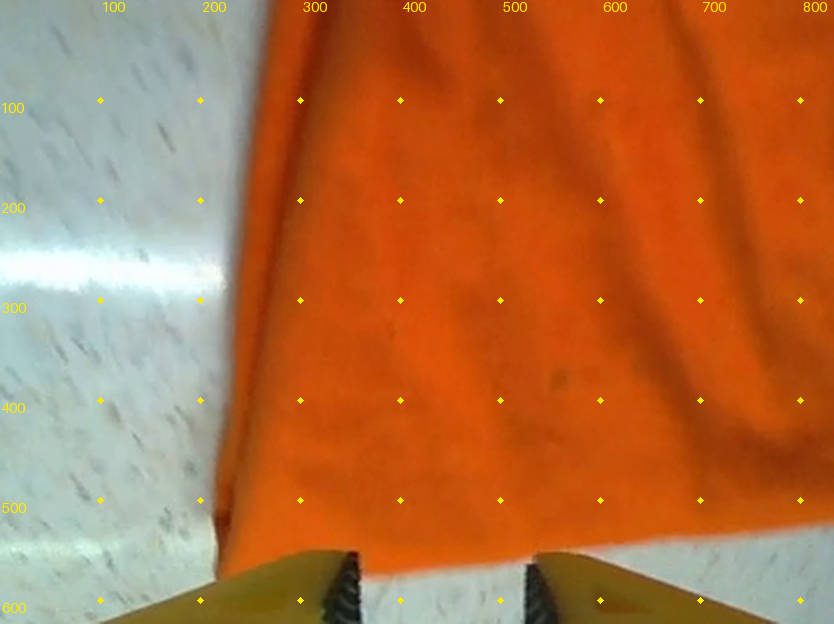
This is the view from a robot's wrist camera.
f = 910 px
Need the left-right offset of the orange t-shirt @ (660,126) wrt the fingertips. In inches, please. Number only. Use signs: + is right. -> 1.7
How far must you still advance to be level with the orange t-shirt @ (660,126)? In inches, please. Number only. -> 4.3
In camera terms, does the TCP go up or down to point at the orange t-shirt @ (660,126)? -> up
